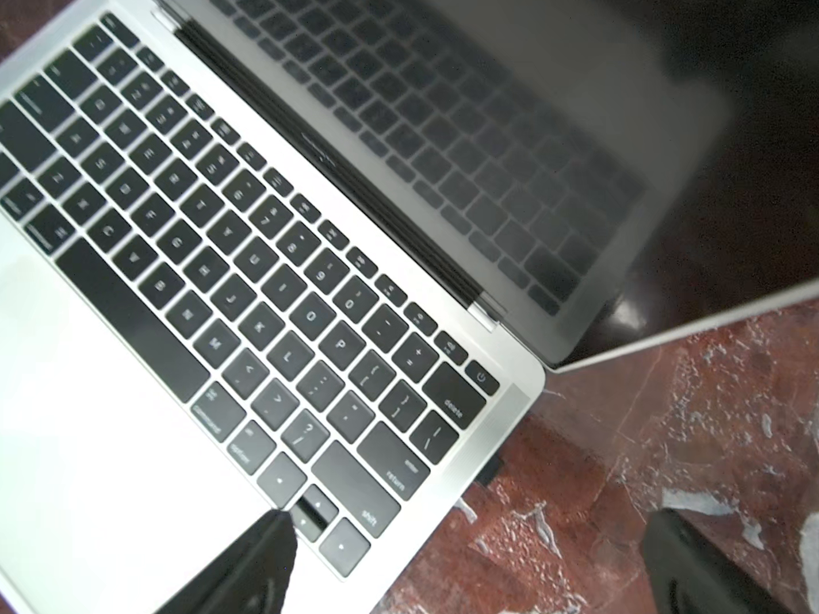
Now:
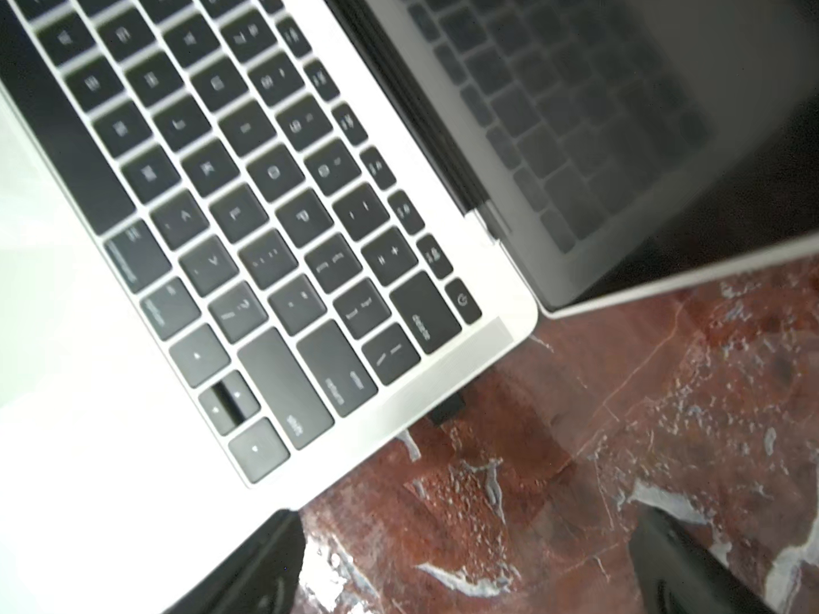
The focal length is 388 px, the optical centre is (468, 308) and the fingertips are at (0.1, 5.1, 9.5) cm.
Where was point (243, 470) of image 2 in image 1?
[335, 567]
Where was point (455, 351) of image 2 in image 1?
[485, 421]
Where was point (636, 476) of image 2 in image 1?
[662, 486]
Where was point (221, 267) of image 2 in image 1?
[285, 402]
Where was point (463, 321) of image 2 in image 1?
[486, 394]
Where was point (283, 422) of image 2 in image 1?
[359, 518]
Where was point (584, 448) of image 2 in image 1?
[611, 473]
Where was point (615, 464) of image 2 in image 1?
[641, 480]
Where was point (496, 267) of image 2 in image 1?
[501, 343]
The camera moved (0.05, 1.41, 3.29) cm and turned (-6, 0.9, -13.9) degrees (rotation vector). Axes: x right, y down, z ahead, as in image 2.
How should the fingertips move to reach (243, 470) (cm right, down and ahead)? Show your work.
Same point in image 1: (335, 567)
Lens distortion: small, but non-square pixels can throw off triangulation
Estimated depth ≈ 13.7 cm
Right of the camera ≈ -7.9 cm
Down from the camera ≈ 5.4 cm
From the fingertips = (right, down, depth) − fingertips = (-7.9, 5.4, 13.7) − (0.1, 5.1, 9.5) = (-8.0, 0.3, 4.2) cm
Would closing now pinch that exact spot? no
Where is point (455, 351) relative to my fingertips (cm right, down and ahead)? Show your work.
Same point in image 1: (485, 421)
Lens distortion: small, but non-square pixels can throw off triangulation
Estimated depth ≈ 14.4 cm
Right of the camera = (x − centre x) × depth ÷ focal length = (455 − 468) × 14.4 ÷ 388 = -0.5 cm
Down from the camera = (y − centre y) × depth ÷ focal length = (351 − 308) × 14.4 ÷ 388 = 1.6 cm
From the fingertips = (right, down, depth) − fingertips = (-0.5, 1.6, 14.4) − (0.1, 5.1, 9.5) = (-0.6, -3.5, 4.9) cm
Would closing now pinch that exact spot? no
